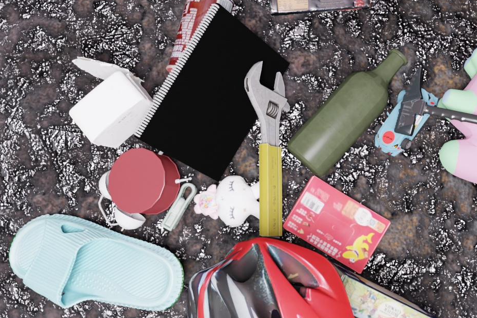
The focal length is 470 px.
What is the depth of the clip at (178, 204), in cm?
69.7
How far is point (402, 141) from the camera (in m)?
0.670
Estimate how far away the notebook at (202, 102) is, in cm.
66.4
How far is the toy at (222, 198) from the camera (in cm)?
69.0
